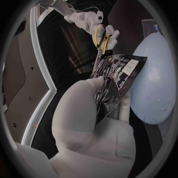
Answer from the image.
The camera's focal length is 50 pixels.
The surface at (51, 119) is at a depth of seven hundred seventy-nine millimetres.
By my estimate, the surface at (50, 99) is one thousand one hundred eighty-nine millimetres from the camera.
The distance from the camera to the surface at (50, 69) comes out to one thousand one hundred eighty-four millimetres.
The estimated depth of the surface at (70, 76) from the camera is one thousand two hundred twenty-eight millimetres.
